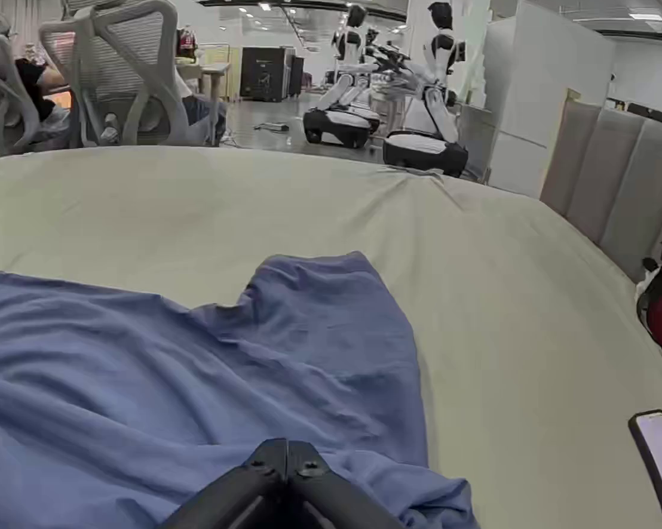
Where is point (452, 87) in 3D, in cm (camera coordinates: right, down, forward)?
(116.1, -165.8, 282.1)

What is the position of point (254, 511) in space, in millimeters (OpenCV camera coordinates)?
(-18, 61, 68)

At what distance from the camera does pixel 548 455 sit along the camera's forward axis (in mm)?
216

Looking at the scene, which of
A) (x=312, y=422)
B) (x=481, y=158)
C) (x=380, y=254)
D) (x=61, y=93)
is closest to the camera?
(x=312, y=422)

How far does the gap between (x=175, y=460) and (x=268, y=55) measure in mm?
7455

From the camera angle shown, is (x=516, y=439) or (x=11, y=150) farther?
(x=11, y=150)

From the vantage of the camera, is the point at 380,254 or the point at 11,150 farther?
the point at 11,150

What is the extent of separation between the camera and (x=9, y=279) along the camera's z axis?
0.880 ft

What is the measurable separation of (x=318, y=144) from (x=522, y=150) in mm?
1994

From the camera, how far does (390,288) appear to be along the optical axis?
0.390 m

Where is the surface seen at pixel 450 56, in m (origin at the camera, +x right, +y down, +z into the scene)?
(0.957, -1.615, 2.252)

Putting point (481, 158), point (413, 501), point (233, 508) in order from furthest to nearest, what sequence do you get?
point (481, 158) > point (413, 501) > point (233, 508)

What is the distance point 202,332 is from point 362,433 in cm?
15.3

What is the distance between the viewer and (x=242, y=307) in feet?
0.965

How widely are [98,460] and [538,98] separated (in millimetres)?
3296

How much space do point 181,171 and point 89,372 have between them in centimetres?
57.1

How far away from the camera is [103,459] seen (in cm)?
15.8

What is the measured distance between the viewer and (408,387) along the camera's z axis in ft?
0.792

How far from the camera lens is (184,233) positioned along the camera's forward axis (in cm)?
43.5

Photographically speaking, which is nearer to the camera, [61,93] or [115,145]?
[115,145]

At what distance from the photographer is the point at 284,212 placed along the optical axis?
0.533 m

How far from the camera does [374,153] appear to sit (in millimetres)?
3394

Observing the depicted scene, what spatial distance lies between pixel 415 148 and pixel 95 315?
270.0 cm
